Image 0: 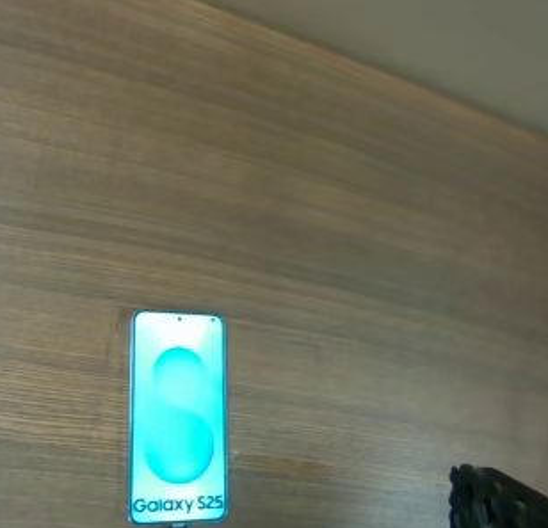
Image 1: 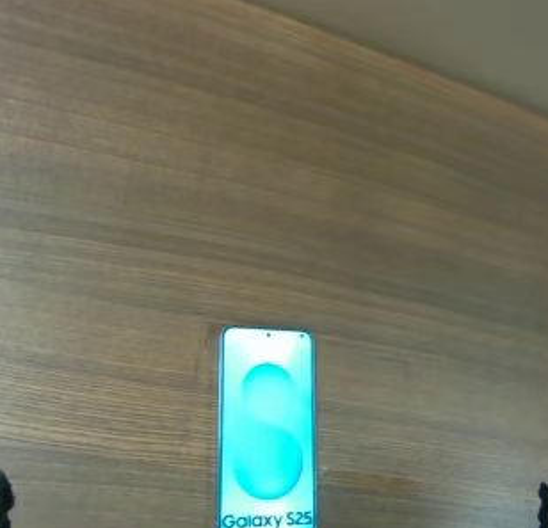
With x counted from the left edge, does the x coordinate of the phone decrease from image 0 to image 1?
no
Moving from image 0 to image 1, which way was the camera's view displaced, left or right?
left
